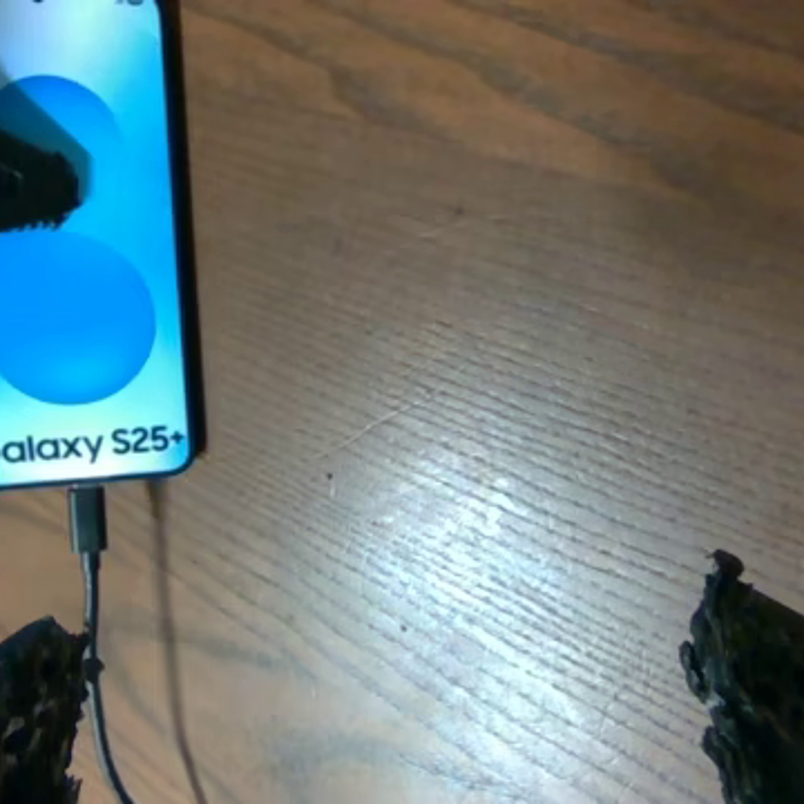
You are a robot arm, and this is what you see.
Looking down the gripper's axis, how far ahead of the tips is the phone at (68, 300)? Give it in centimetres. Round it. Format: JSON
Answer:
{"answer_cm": 16}
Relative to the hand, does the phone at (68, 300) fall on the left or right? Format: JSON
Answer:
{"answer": "left"}
